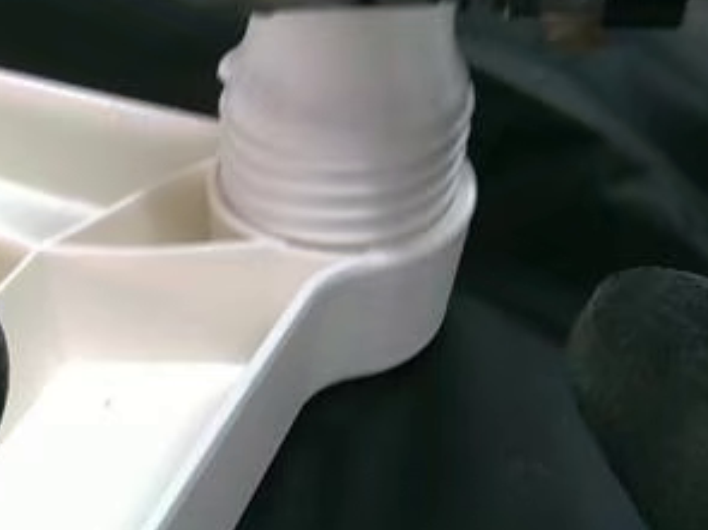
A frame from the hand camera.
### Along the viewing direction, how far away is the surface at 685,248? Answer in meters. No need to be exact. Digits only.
0.26

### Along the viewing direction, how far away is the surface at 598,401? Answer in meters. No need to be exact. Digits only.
0.10

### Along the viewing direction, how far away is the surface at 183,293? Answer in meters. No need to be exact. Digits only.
0.18

